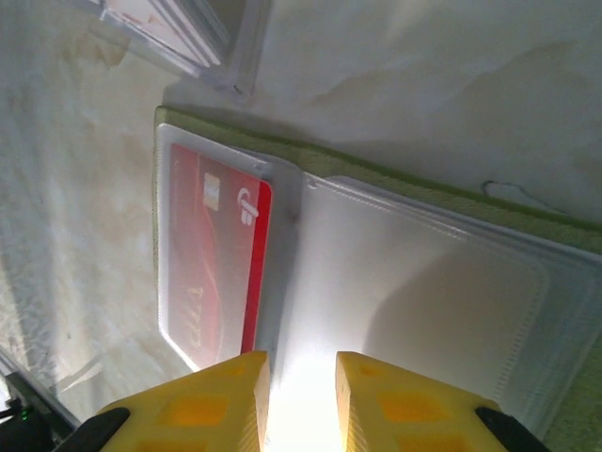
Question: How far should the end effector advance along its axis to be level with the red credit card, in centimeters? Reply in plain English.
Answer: The forward distance from the fingertips along the gripper's pointing direction to the red credit card is 3.9 cm.

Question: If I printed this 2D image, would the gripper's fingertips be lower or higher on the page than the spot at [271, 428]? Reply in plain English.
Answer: In the 2D image, the gripper's fingertips appear higher than the spot at [271, 428].

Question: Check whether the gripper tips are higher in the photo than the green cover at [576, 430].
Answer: Yes.

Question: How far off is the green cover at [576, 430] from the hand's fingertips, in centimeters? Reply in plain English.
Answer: The green cover sits 6.0 cm from the gripper's fingertips.

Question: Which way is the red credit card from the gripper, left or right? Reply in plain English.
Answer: Aligning the TCP with the red credit card requires a shift to the left.

